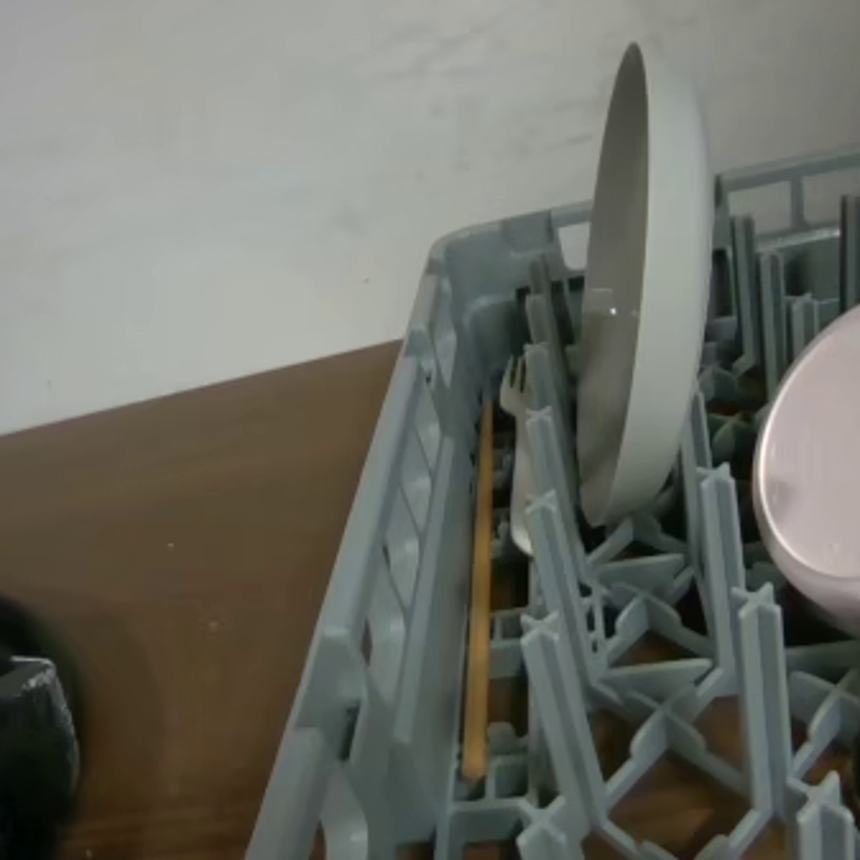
How far does the hand have to reach forward to get level with the white plastic fork? Give it in millimetres.

around 344 mm

How far does the hand have to reach forward to get level with the wooden stick? Give it in millimetres.

around 161 mm

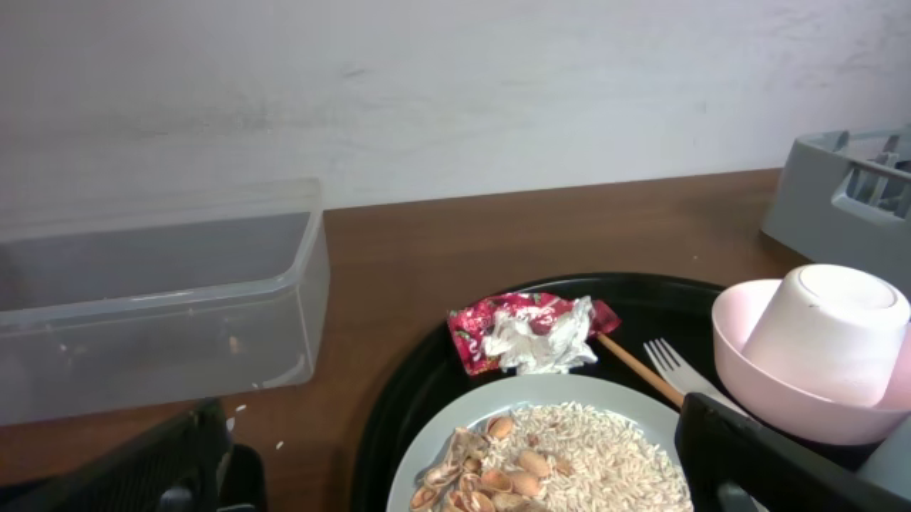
How far does the hand have to reach forward to get level with the white cup? Give it in millimetres.

around 142 mm

How far does the hand have to reach forward to get level with the plate located at (x=530, y=390)? Give it in millimetres.

around 164 mm

